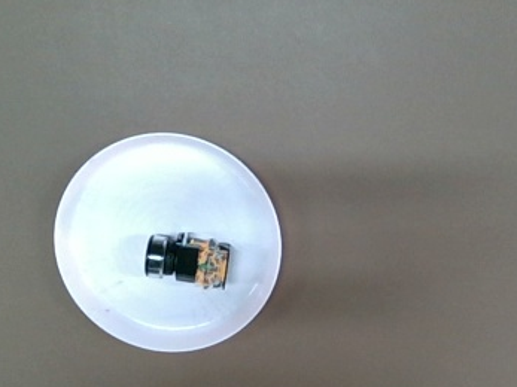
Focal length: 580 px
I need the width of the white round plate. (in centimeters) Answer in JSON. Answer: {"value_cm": 18.5}
